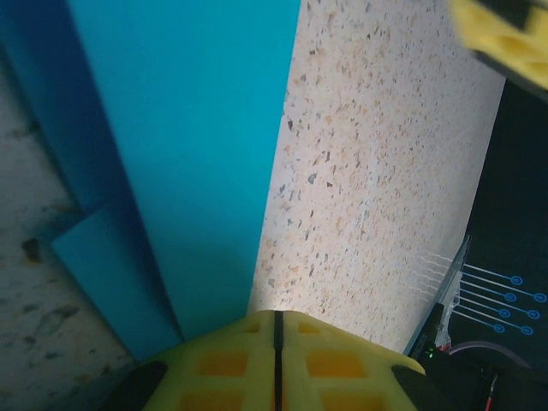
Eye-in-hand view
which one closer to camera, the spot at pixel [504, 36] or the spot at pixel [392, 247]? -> the spot at pixel [504, 36]
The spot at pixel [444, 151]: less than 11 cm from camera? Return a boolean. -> false
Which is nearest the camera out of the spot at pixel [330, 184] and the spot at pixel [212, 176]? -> the spot at pixel [212, 176]
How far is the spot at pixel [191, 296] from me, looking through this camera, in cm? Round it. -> 7 cm
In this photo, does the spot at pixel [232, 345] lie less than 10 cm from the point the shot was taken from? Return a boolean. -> true
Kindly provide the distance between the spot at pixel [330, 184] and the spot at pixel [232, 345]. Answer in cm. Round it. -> 6 cm
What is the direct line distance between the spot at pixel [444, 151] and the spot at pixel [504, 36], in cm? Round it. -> 19 cm
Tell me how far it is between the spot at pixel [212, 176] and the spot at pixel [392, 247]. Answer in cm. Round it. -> 16 cm
